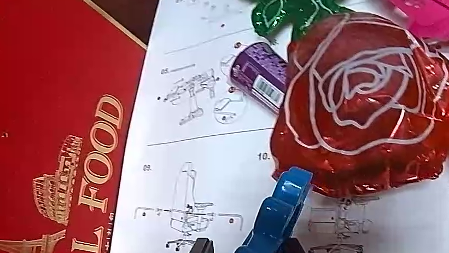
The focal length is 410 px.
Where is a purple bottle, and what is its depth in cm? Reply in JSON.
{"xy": [259, 74], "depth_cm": 30.7}
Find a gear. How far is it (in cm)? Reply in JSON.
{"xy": [265, 233], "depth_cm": 13.2}
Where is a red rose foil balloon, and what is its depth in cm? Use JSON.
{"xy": [363, 113], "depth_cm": 22.0}
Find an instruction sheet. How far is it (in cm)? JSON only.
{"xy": [193, 134], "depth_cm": 37.8}
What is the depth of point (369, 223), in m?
0.27
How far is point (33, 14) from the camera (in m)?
0.31
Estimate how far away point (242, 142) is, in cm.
34.5
